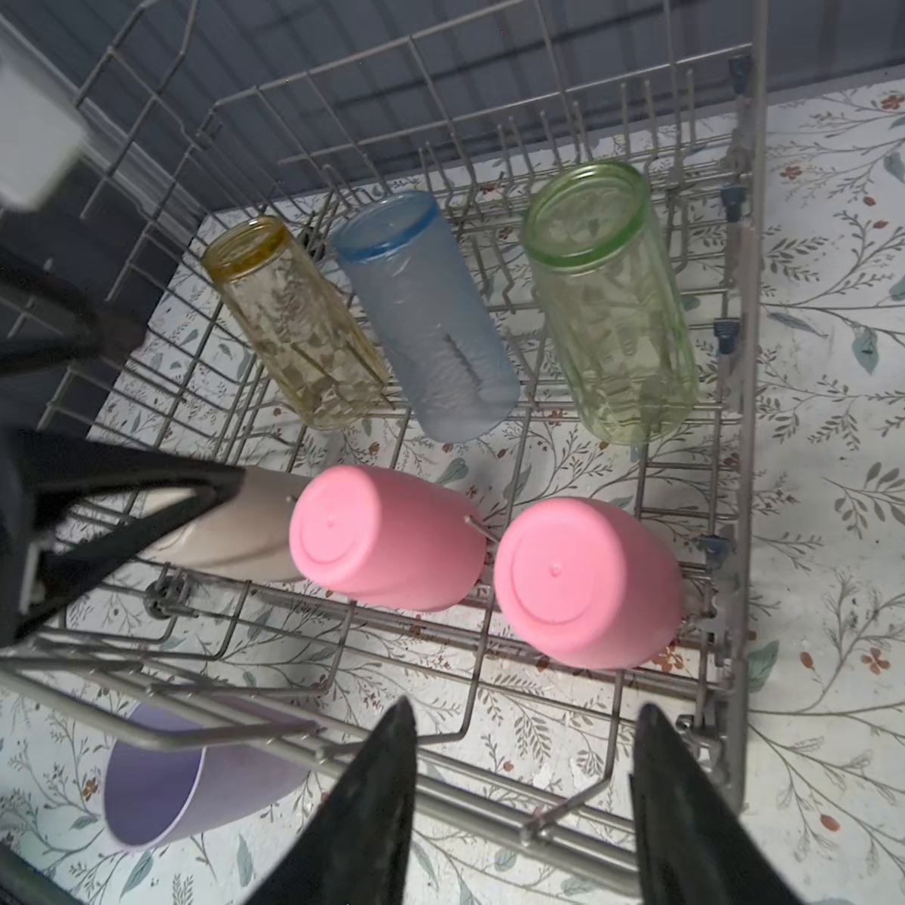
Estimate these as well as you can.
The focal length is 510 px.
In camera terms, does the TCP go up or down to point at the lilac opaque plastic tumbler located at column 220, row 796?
down

